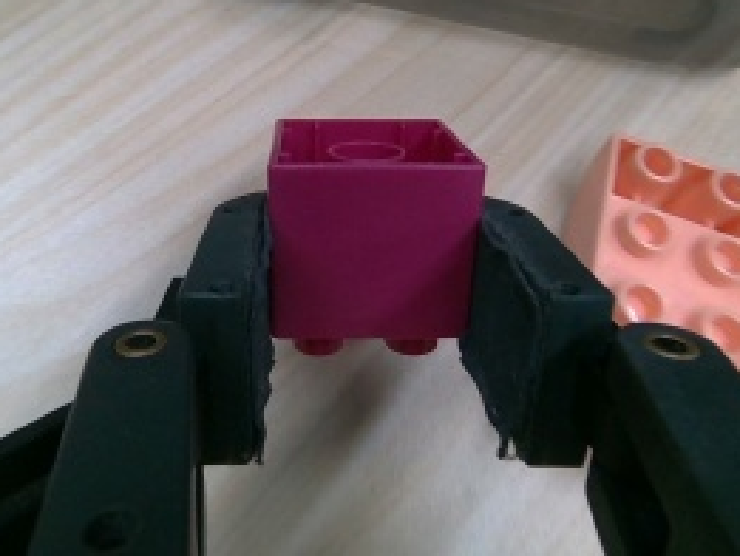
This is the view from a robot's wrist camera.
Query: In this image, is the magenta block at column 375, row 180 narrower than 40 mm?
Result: Yes.
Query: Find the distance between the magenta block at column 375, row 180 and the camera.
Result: About 0.087 m.
